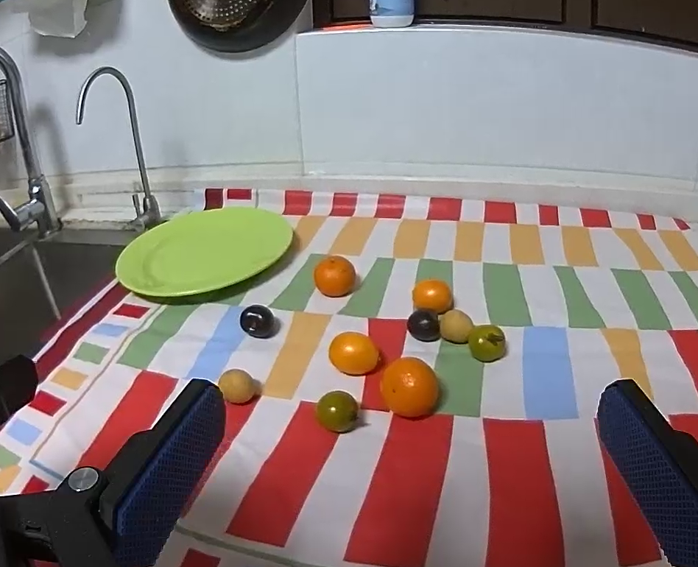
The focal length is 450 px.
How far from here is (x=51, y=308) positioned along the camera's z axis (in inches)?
19.07

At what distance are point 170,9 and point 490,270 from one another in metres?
0.58

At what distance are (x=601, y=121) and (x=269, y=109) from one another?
1.519 ft

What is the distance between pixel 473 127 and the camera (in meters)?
0.56

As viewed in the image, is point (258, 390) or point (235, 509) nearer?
point (235, 509)

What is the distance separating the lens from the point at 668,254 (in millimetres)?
454

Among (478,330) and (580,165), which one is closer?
(478,330)

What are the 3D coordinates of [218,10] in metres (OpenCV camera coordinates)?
(-0.185, -0.351, 0.504)

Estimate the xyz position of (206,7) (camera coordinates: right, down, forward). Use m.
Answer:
(-0.204, -0.358, 0.504)

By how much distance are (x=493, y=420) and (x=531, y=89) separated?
432mm

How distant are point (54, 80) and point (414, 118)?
66.9 cm

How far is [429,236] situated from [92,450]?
0.43 metres

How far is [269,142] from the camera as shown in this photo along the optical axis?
63.4 centimetres

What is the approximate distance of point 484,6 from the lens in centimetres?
52.4

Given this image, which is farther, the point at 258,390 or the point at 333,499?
the point at 258,390

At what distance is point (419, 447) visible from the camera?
27.9 cm

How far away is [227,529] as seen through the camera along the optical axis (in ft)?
0.77

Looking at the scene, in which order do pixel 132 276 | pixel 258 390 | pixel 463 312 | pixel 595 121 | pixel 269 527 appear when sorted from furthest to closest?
pixel 595 121 → pixel 132 276 → pixel 463 312 → pixel 258 390 → pixel 269 527

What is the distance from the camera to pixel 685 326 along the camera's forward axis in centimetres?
33.9

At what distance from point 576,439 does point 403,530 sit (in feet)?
0.43

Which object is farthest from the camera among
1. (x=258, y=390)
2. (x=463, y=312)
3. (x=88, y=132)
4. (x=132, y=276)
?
(x=88, y=132)

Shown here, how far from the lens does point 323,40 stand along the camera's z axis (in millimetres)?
539

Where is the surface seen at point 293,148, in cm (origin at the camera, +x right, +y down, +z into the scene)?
(-8.3, -19.2, 63.0)
